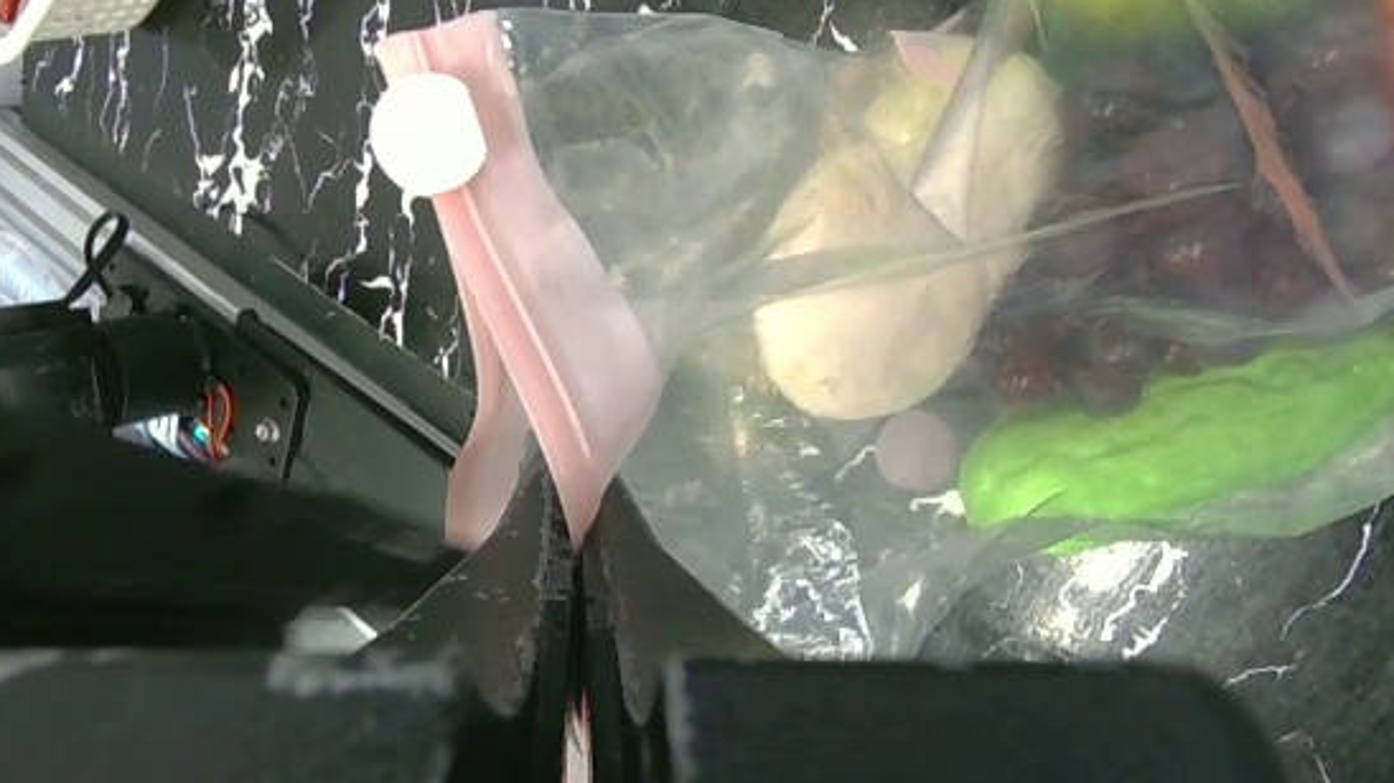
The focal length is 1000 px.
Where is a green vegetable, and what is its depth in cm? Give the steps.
Pixel: (1260, 423)
Endpoints: (1168, 379), (1201, 502)
Size in pixels = √((1201 - 1168)² + (502 - 379)²) = 127 px
True size ≈ 3.5 cm
Distance = focal length × true size / size in pixels = 1000 × 3.5 / 127 = 27.6 cm
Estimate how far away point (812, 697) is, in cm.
3.4
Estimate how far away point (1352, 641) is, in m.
0.293
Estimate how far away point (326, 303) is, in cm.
53.8
